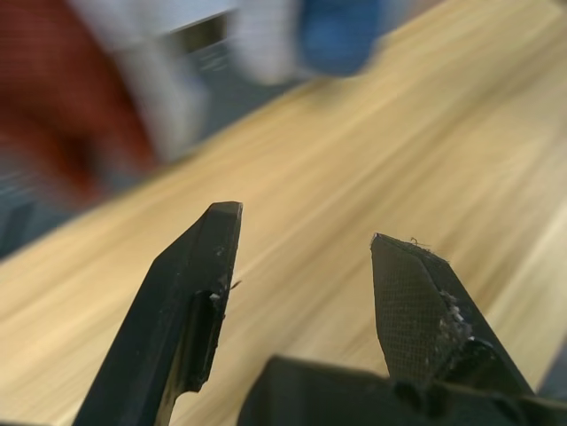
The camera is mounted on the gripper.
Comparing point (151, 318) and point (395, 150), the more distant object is point (395, 150).
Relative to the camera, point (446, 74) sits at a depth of 34.2 centimeters.
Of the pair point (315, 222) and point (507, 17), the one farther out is point (507, 17).
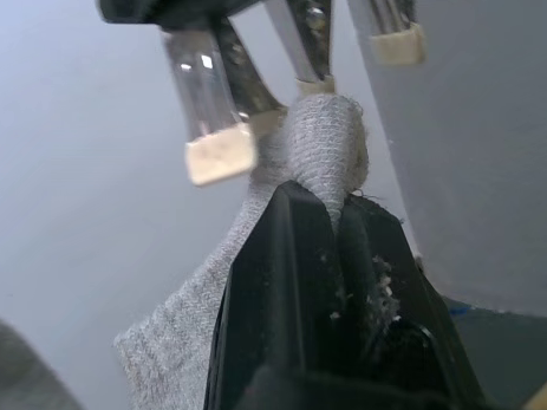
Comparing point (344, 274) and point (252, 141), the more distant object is point (252, 141).
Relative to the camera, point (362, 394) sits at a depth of 4.8 centimeters.
